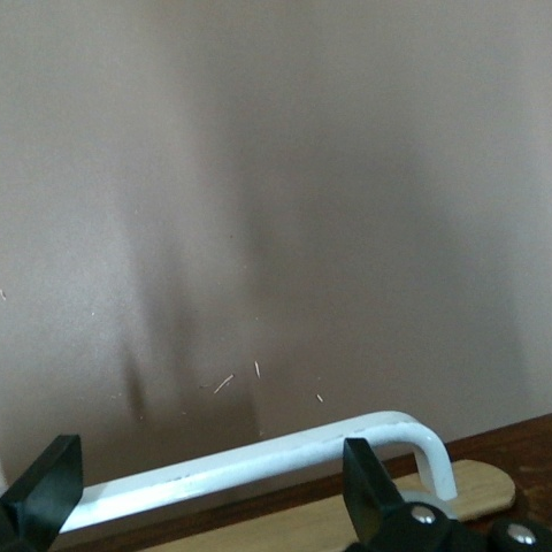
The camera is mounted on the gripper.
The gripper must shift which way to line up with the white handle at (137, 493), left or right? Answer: Left.
